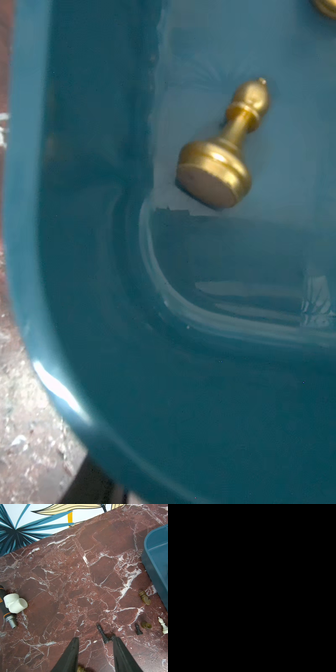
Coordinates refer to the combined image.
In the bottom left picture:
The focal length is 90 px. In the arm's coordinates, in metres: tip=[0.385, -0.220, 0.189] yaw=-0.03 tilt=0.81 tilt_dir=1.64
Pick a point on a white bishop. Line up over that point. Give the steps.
White bishop: at (164, 626)
Going straight down, the gripper lands at: (102, 629)
Offset right in the image ≈ 0.155 m
Offset up in the image ≈ 0.008 m
Image right, in the arm's axes = (cos(yaw), sin(yaw)) = (cos(-0.03), sin(-0.03)) = (1.000, -0.030)
Image up, in the arm's axes = (-sin(yaw), cos(yaw)) = (0.030, 1.000)
Move = offset right × image right + offset up × image up = 0.155 × (1.000, -0.030) + 0.008 × (0.030, 1.000) = (0.155, 0.003) m
New position = tip + move = (0.385, -0.220) + (0.155, 0.003) = (0.540, -0.217) m
Distance to move = √(0.155² + 0.003²) = 0.155 m
Lined up before the move (within 0.02 m)? 0.155 ≥ 0.02, so no
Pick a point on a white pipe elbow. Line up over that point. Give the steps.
White pipe elbow: at (16, 602)
Going straight down, the gripper lands at: (102, 629)
Offset right in the image ≈ -0.254 m
Offset up in the image ≈ 0.067 m
Image right, in the arm's axes = (cos(yaw), sin(yaw)) = (cos(-0.03), sin(-0.03)) = (1.000, -0.030)
Image up, in the arm's axes = (-sin(yaw), cos(yaw)) = (0.030, 1.000)
Move = offset right × image right + offset up × image up = -0.254 × (1.000, -0.030) + 0.067 × (0.030, 1.000) = (-0.252, 0.075) m
New position = tip + move = (0.385, -0.220) + (-0.252, 0.075) = (0.133, -0.145) m
Distance to move = √((-0.252)² + 0.075²) = 0.263 m
Lined up before the move (within 0.02 m)? 0.263 ≥ 0.02, so no
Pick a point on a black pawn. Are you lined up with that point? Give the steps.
Black pawn: at (139, 629)
Going straight down, the gripper lands at: (102, 629)
Offset right in the image ≈ 0.094 m
Offset up in the image ≈ 0.000 m
Image right, in the arm's axes = (cos(yaw), sin(yaw)) = (cos(-0.03), sin(-0.03)) = (1.000, -0.030)
Image up, in the arm's axes = (-sin(yaw), cos(yaw)) = (0.030, 1.000)
Move = offset right × image right + offset up × image up = 0.094 × (1.000, -0.030) + 0.000 × (0.030, 1.000) = (0.094, -0.003) m
New position = tip + move = (0.385, -0.220) + (0.094, -0.003) = (0.479, -0.223) m
Distance to move = √(0.094² + (-0.003)²) = 0.094 m
Lined up (within 0.02 m)? 0.094 ≥ 0.02, so no
